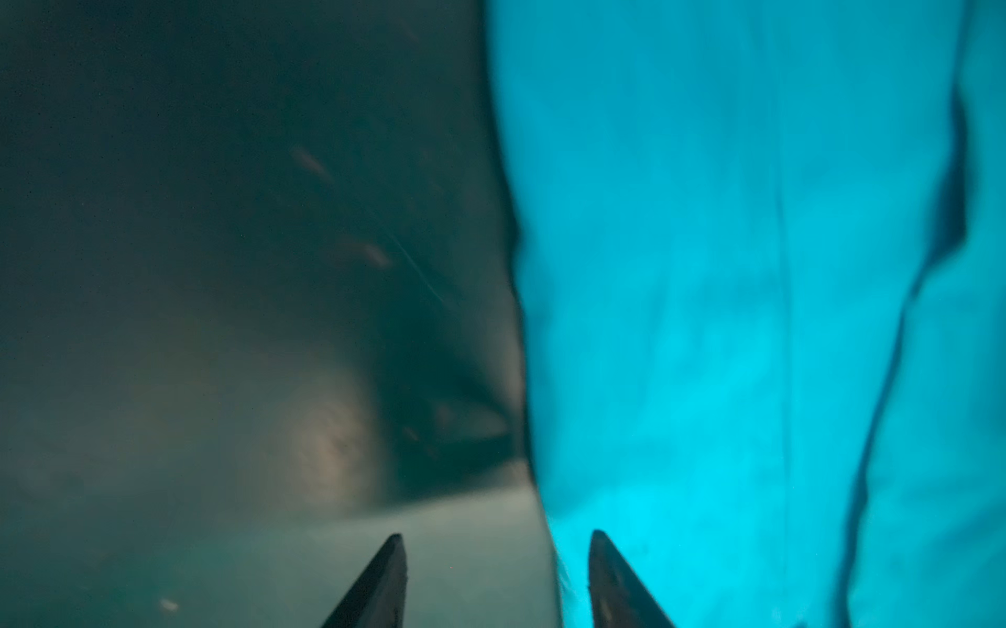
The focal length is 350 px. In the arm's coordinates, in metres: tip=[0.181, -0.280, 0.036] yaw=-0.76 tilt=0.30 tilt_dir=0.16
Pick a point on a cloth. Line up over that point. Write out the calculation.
Cloth: at (763, 272)
Going straight down, the gripper lands at: (480, 466)
Offset right in the image ≈ 0.092 m
Offset up in the image ≈ 0.060 m
Image right, in the arm's axes = (cos(yaw), sin(yaw)) = (cos(-0.76), sin(-0.76)) = (0.725, -0.689)
Image up, in the arm's axes = (-sin(yaw), cos(yaw)) = (0.689, 0.725)
Move = offset right * image right + offset up * image up = 0.092 * (0.725, -0.689) + 0.060 * (0.689, 0.725) = (0.108, -0.020) m
New position = tip + move = (0.181, -0.280) + (0.108, -0.020) = (0.289, -0.300) m
Distance to move = sqrt(0.108^2 + (-0.020)^2) = 0.110 m
Lined up to begin with (within 0.02 m)? 0.110 >= 0.02, so no
